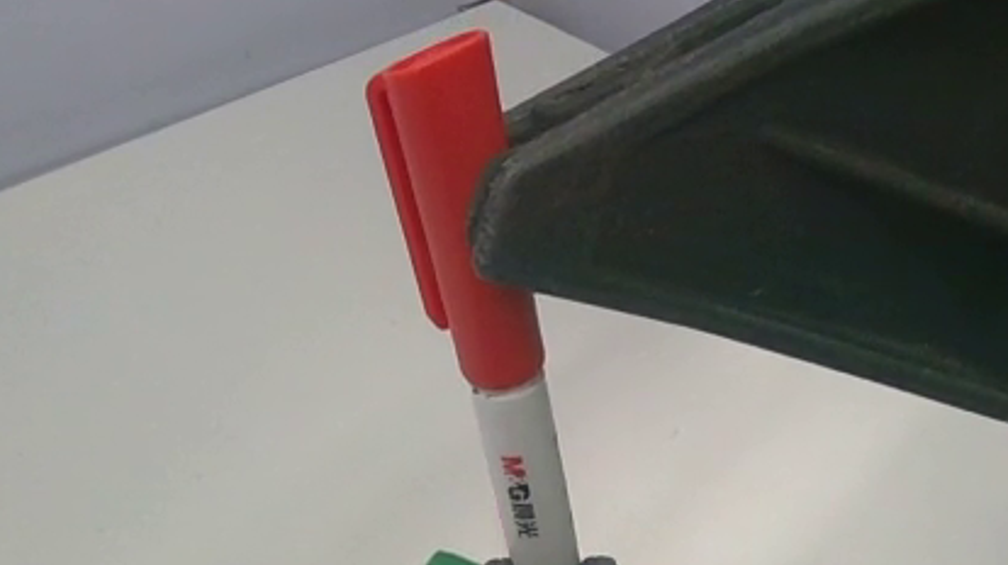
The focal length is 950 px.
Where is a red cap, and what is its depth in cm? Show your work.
Position in the image: (437, 113)
Opposite edges: (425, 50), (487, 388)
Size in pixels = sqrt((487 - 425)**2 + (388 - 50)**2) = 344 px
Real size ~ 4.2 cm
Depth = focal length * real size / size in pixels = 950 * 4.2 / 344 = 11.6 cm
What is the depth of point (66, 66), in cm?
59.2
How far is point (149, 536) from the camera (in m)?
0.40
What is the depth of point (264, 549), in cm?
40.3
